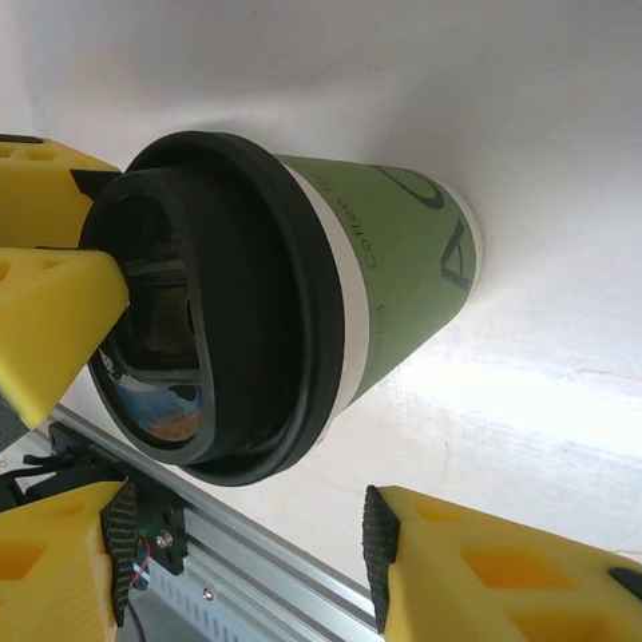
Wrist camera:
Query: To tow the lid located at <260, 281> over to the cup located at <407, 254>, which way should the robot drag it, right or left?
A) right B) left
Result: A) right
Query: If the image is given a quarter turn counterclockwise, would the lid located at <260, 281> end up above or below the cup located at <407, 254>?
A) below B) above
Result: A) below
